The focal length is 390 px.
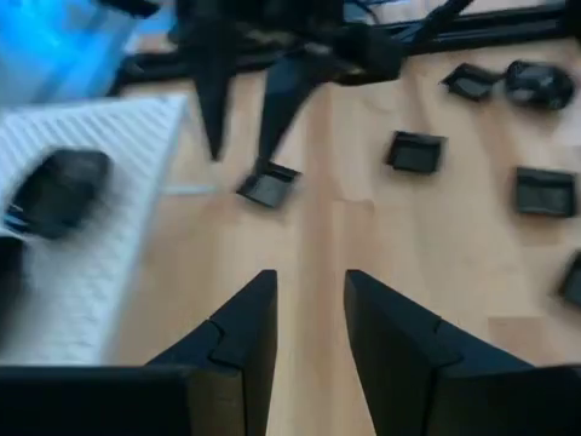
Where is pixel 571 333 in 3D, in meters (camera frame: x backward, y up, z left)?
(-0.337, -0.098, -0.239)

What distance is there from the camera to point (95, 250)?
28.4 cm

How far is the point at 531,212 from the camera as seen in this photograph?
1.361ft

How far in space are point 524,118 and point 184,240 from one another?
17.88 inches

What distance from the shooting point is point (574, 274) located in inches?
14.26

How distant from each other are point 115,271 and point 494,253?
0.348 m

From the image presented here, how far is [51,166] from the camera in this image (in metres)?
0.312

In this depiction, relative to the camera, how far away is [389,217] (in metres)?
0.439

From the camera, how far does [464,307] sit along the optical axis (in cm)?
36.4

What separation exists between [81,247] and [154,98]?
7.30 inches

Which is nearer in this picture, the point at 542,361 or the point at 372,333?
the point at 372,333

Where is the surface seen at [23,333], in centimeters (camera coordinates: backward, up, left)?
(-24.7, -7.6, 17.5)

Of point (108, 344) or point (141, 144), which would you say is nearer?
point (108, 344)

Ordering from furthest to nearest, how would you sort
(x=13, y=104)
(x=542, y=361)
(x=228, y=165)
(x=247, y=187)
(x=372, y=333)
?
1. (x=13, y=104)
2. (x=228, y=165)
3. (x=247, y=187)
4. (x=542, y=361)
5. (x=372, y=333)

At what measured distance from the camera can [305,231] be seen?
44.1 centimetres

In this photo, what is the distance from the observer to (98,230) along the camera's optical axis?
0.296m

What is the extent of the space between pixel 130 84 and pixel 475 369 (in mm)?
740

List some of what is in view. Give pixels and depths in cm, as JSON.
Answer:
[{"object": "square plate", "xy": [270, 184], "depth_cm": 48.5}]
